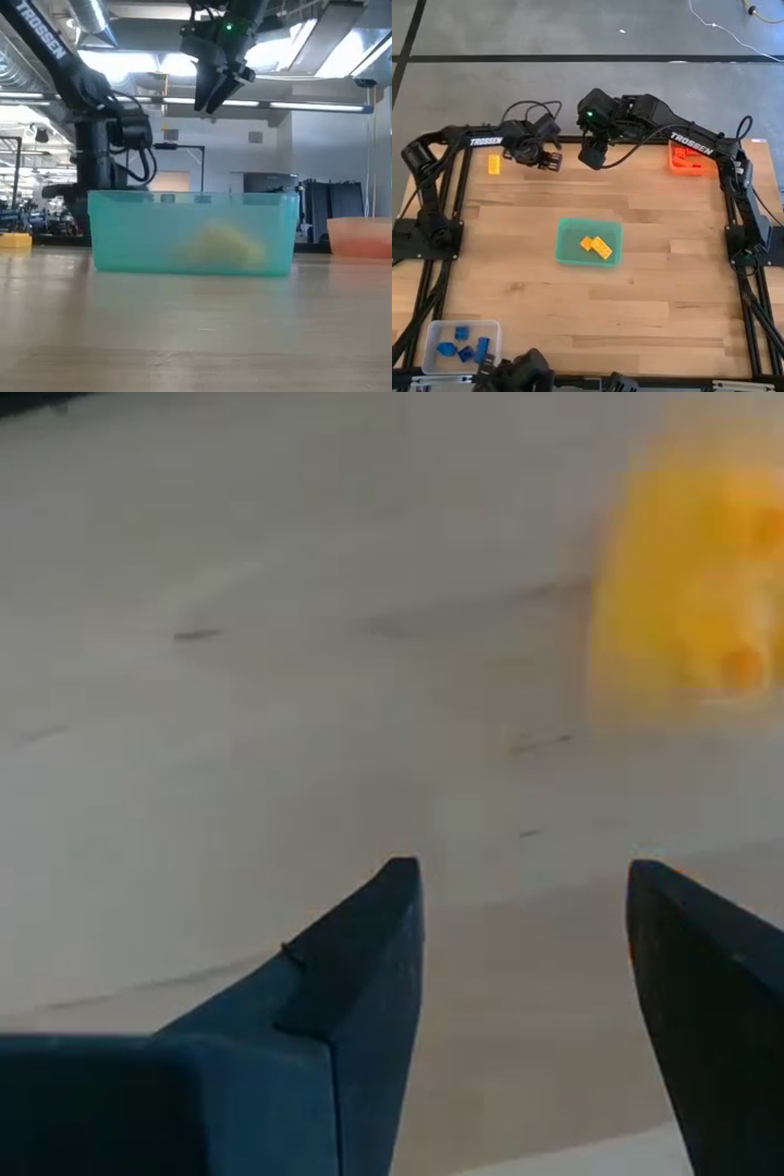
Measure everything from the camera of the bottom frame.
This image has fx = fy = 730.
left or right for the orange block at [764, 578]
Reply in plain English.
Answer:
To bring the tool in line with the orange block at [764, 578], nudge it right.
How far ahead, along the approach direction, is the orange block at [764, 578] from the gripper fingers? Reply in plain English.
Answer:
For the fingertips to be even with the orange block at [764, 578], the arm must advance 2.4 cm.
